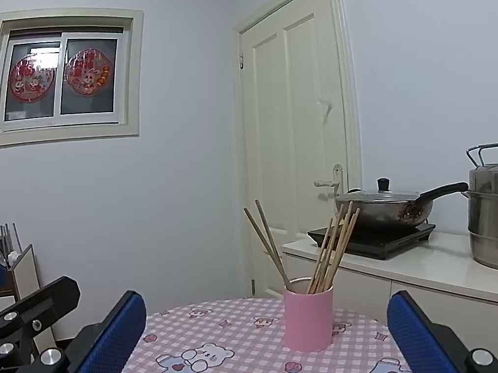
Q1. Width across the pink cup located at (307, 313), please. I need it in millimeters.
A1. 80 mm.

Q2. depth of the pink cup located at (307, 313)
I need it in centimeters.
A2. 45.0 cm.

